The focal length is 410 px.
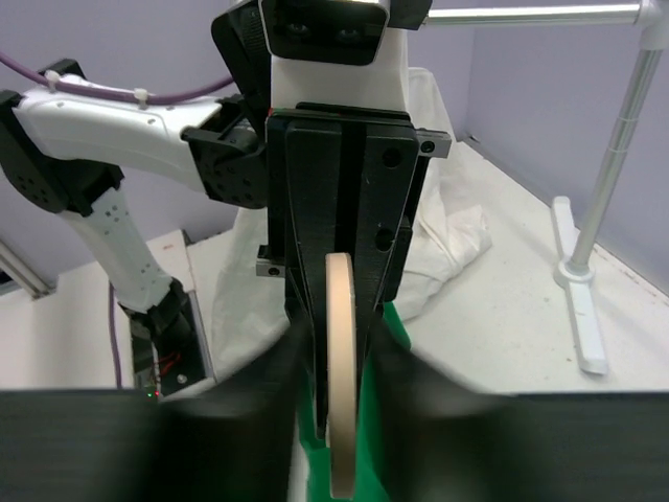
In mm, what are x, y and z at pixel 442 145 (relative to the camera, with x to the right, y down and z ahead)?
(42, -47, 174)

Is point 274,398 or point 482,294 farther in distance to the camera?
point 482,294

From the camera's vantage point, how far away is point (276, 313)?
2.003 feet

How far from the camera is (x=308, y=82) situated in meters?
0.163

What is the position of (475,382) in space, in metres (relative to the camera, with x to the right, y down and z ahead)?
(0.191, 0.180, 0.592)

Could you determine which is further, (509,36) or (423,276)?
(509,36)

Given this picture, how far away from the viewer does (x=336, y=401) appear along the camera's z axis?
103 millimetres

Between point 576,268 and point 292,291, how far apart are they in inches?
24.13

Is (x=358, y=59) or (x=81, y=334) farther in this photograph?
(x=81, y=334)

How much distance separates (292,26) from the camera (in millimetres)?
139

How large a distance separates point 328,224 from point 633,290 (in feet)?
2.262

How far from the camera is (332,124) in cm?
16.0

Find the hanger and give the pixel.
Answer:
(341, 356)

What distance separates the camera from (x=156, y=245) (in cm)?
88.3

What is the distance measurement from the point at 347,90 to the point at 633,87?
448 mm

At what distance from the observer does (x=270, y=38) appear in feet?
0.478

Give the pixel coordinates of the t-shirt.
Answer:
[370,445]

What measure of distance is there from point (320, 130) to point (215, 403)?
11.4 centimetres

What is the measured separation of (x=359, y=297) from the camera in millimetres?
167
